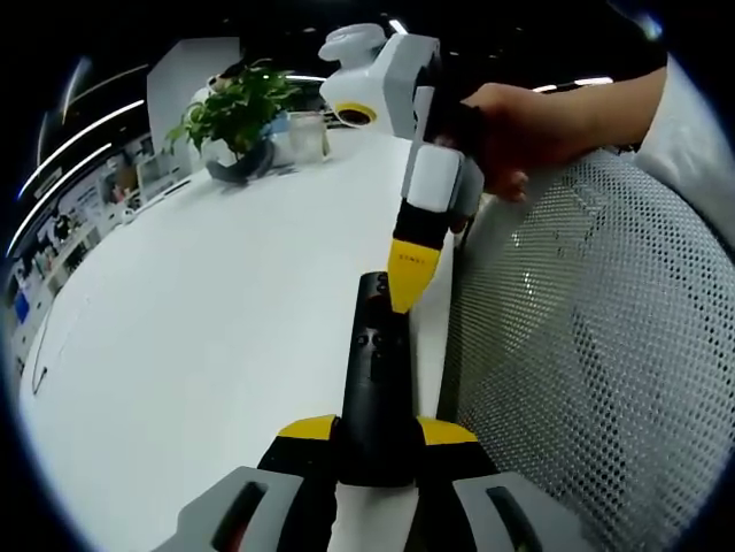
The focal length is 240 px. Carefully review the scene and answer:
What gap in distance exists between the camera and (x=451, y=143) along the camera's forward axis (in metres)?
0.092

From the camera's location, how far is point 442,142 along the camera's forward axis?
9.3 centimetres

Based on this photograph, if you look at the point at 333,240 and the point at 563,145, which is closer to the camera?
the point at 563,145

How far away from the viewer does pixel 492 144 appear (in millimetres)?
106

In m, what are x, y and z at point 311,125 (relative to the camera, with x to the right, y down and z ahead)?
(-0.159, -0.391, 0.446)

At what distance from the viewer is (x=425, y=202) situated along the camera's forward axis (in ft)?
0.339

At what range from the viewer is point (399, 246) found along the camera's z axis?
0.121 metres

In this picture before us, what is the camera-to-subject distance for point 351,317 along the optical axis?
17.6 centimetres

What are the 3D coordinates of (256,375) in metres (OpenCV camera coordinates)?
(-0.082, 0.053, 0.141)

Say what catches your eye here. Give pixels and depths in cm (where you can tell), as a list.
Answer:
- potted plant [236,115]: 38.6 cm
- clear cup [306,132]
- white table [207,322]: 17.1 cm
- black remote control [370,357]: 12.5 cm

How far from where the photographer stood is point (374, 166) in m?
0.474

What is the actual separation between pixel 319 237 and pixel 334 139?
787 mm

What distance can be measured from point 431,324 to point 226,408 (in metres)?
0.152

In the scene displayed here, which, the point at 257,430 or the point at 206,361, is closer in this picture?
the point at 257,430

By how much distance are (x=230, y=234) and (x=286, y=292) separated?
172mm

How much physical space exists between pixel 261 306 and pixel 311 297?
1.76 inches

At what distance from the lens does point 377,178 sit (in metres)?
0.406

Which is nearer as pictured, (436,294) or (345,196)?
(436,294)
